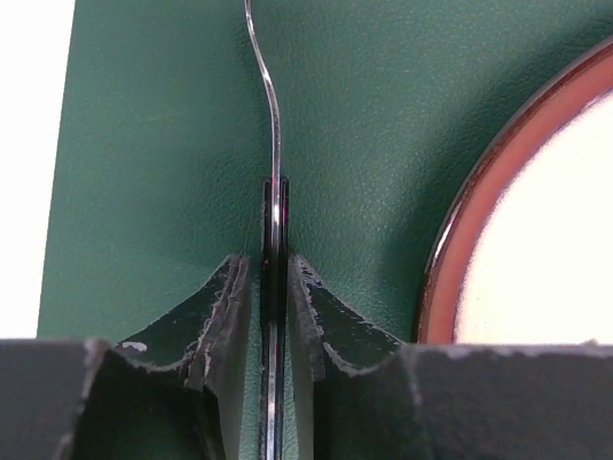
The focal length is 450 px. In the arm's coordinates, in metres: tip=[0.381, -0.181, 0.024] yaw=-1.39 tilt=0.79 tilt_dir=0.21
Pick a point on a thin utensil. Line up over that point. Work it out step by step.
Thin utensil: at (269, 102)
Spot straight below the gripper: (267, 264)
Gap right in the picture ≈ 0.001 m
Gap up in the picture ≈ 0.054 m
Picture right, in the arm's axes = (cos(yaw), sin(yaw)) = (cos(-1.39), sin(-1.39)) = (0.180, -0.984)
Picture up, in the arm's axes = (-sin(yaw), cos(yaw)) = (0.984, 0.180)
Move = gap right · picture right + gap up · picture up = 0.001 · (0.180, -0.984) + 0.054 · (0.984, 0.180) = (0.053, 0.009) m
Goal = tip + move = (0.381, -0.181) + (0.053, 0.009) = (0.434, -0.172) m
Distance to move = √(0.053² + 0.009²) = 0.054 m
Lined up before the move (within 0.02 m)? 0.054 ≥ 0.02, so no
